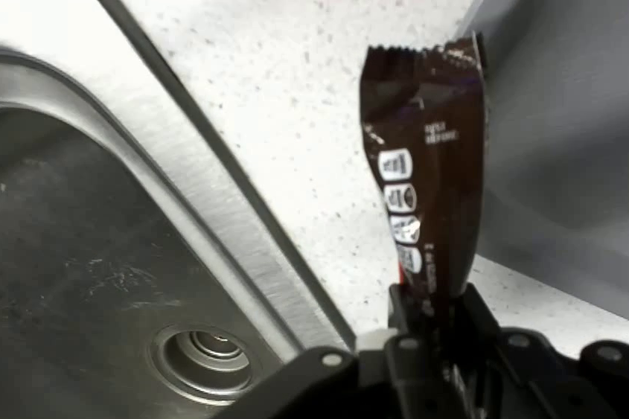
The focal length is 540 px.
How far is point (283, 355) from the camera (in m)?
0.301
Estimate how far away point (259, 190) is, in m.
0.234
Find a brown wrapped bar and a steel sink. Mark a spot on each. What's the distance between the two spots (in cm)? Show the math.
Brown wrapped bar: at (426, 170), depth: about 12.6 cm
Steel sink: at (40, 245), depth: about 42.8 cm
Offset across the image: about 25.3 cm
Depth offset = 42.8 - 12.6 = 30.2 cm
Straight-line distance = sqrt(offset across the image^2 + depth offset^2) = sqrt(25.3^2 + 30.2^2) = 39.4 cm
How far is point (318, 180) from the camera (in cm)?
22.8
